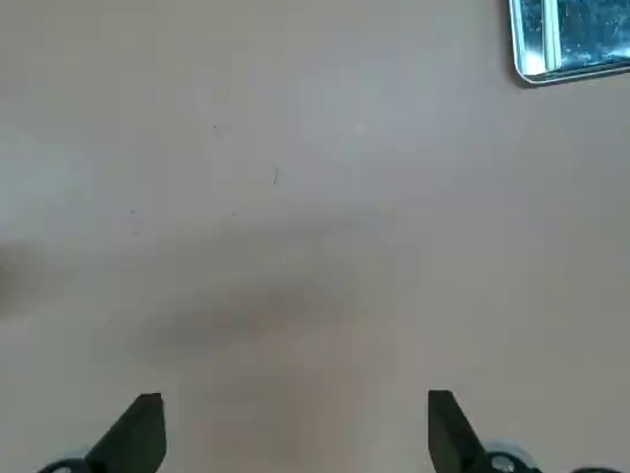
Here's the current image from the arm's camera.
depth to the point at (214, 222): 23.0 in.
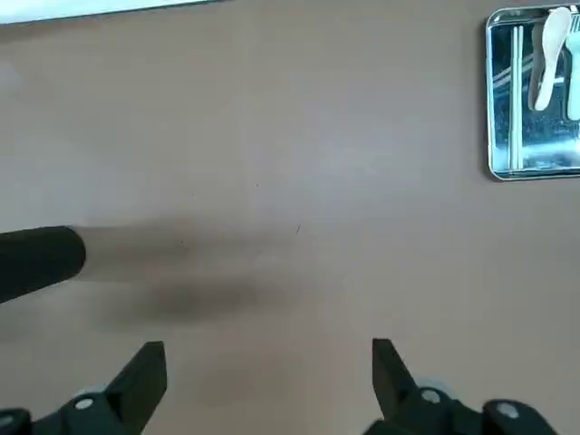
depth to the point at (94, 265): 23.7 in.
